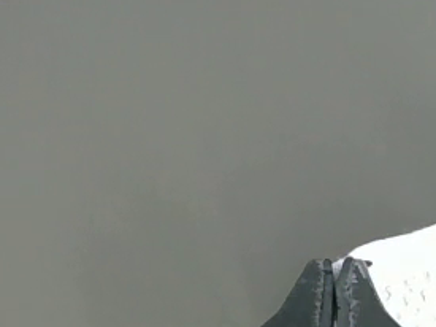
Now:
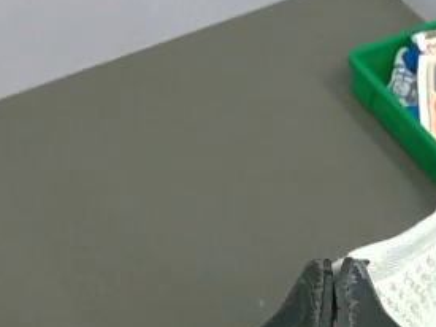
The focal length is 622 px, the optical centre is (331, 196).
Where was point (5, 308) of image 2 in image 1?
[36, 244]
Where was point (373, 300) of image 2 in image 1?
on the gripper
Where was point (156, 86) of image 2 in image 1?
out of view
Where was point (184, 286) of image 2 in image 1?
[258, 271]
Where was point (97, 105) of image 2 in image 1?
[208, 8]
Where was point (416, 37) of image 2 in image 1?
out of view
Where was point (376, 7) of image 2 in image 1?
out of view
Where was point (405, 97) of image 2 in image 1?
out of view
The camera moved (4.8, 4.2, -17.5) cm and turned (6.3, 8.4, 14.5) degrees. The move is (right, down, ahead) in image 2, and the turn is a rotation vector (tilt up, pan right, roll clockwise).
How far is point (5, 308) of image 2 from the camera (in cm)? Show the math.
In image 1: (36, 244)
Lens distortion: small
Without the rotation = (36, 244) rotated by (-6.3, -8.4, -14.5) degrees = (-59, 413)
Disparity in y = 413 - 308 = 105 px
Pixels from centre = 413 - 196 = 217 px
Depth = (focal length × move down - pixels from centre × move ahead) / disparity = (622 × 4.2 - 217 × (-17.5)) / 105 = (2612.4 - (-3797.5)) / 105 = 6409.9 / 105 = 61.0 cm
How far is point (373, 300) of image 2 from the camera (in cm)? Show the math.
In image 1: it moves with the camera, so can't triangulate
Depth by eye ≈ 11.5 cm
